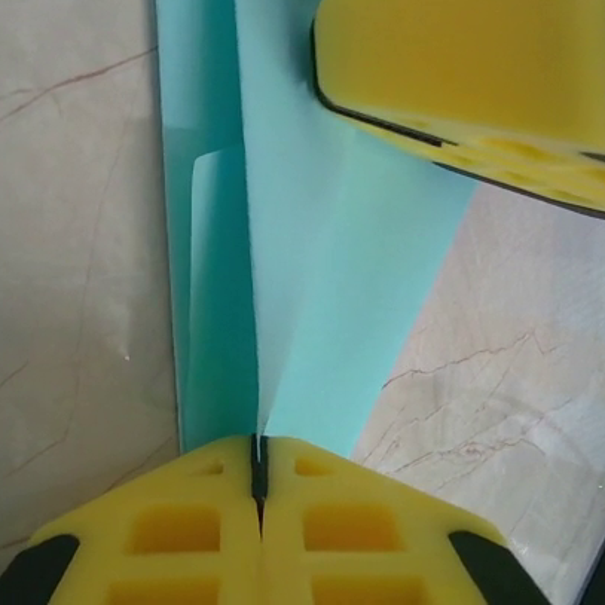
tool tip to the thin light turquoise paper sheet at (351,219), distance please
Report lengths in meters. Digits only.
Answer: 0.047
